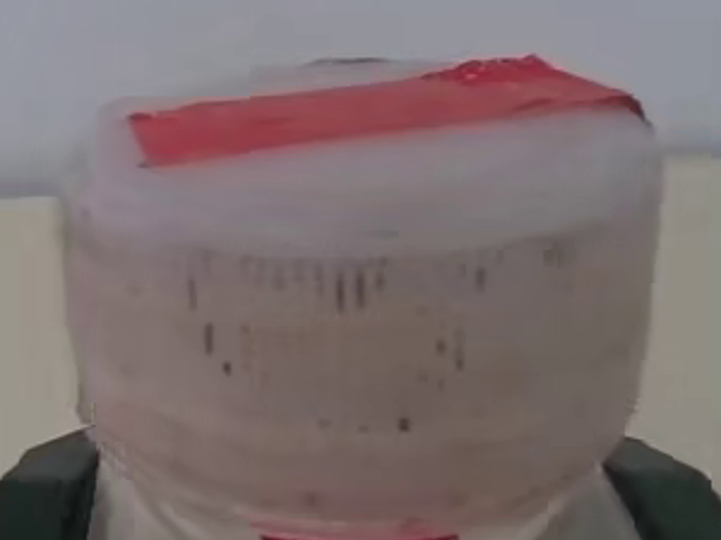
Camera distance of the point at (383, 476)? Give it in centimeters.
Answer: 6.1 centimeters, roughly.
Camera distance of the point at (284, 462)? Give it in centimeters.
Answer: 6.1 centimeters, roughly.
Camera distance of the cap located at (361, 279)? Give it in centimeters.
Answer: 5.7 centimeters, roughly.
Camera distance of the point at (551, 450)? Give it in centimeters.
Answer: 6.5 centimeters, roughly.
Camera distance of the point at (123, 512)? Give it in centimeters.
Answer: 7.0 centimeters, roughly.
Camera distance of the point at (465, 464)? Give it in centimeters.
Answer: 6.2 centimeters, roughly.
